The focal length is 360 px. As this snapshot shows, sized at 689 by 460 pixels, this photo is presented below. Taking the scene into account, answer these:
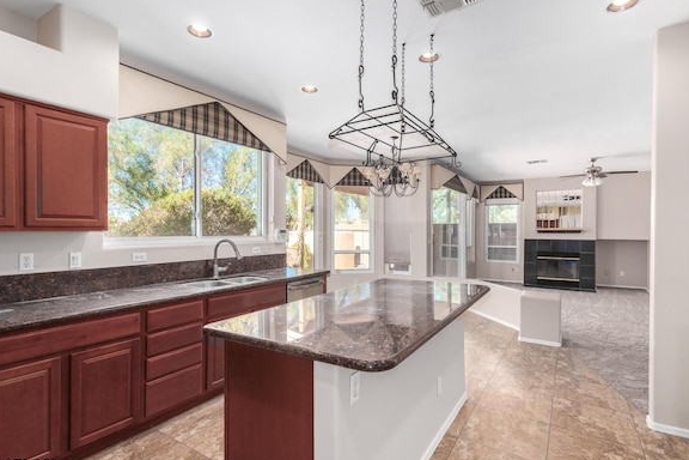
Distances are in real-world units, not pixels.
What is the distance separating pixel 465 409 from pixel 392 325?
1563 millimetres

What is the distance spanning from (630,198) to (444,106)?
252 inches

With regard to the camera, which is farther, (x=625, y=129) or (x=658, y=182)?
(x=625, y=129)

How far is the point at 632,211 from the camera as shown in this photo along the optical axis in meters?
7.61

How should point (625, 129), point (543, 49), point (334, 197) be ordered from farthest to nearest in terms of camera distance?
point (334, 197) → point (625, 129) → point (543, 49)

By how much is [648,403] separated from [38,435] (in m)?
3.98

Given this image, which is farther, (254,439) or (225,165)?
(225,165)

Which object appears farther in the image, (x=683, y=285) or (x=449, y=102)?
(x=449, y=102)

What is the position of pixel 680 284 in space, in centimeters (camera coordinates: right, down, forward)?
(216, 35, 228)

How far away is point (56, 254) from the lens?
240cm

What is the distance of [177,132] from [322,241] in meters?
3.06

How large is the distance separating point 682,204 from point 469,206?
6178 mm

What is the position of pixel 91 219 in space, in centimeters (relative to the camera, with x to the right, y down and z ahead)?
(-166, -7, 239)

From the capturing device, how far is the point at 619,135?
4774 mm

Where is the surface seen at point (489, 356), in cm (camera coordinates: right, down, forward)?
(157, 136, 385)

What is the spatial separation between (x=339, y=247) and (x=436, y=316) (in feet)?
14.4

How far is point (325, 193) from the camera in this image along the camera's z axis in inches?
237

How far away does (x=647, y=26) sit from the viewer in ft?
7.53

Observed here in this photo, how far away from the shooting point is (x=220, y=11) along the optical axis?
86.7 inches

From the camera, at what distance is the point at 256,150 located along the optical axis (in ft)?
13.4

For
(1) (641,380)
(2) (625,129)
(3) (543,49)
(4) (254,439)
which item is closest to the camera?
(4) (254,439)

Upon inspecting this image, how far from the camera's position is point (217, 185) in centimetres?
368

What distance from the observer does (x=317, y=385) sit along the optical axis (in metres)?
1.42
